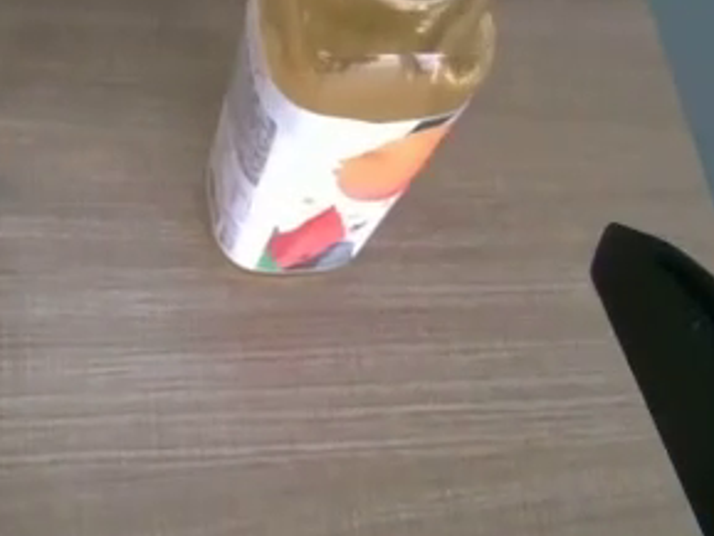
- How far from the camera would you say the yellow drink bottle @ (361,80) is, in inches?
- about 8.3 in
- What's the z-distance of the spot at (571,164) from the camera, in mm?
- about 395 mm
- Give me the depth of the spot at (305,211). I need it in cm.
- about 26.8 cm
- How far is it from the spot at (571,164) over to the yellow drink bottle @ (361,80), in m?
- about 0.208 m
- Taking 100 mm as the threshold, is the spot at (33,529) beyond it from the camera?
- yes
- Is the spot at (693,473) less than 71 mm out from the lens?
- no
